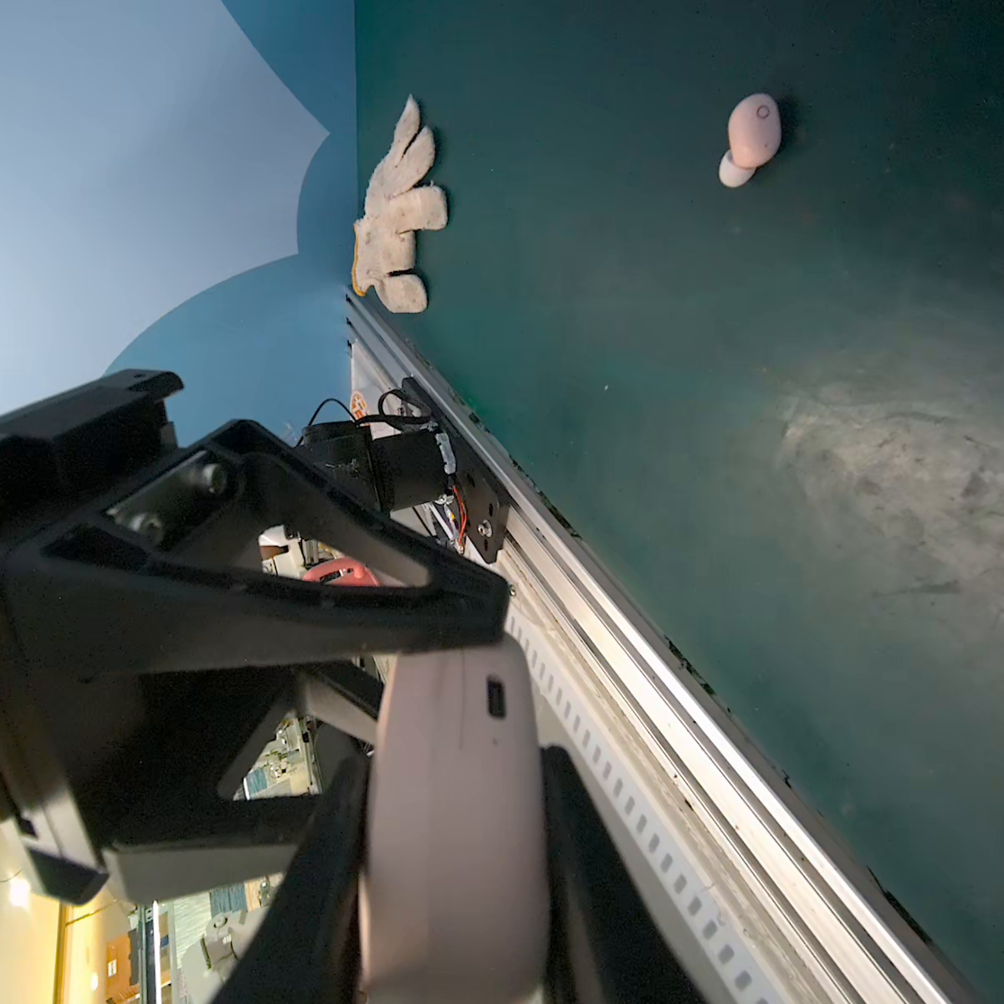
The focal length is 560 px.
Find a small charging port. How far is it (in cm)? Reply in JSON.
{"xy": [495, 697], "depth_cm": 8.8}
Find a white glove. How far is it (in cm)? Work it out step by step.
Location: (403, 207)
Endpoints: (381, 302), (425, 125)
Size in pixels = √((425 - 381)² + (302 - 125)²) = 182 px
True size ≈ 15.9 cm
Distance from the camera = focal length × true size / size in pixels = 560 × 15.9 / 182 = 48.9 cm
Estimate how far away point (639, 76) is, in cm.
24.9
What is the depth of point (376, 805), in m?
0.075
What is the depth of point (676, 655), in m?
0.299
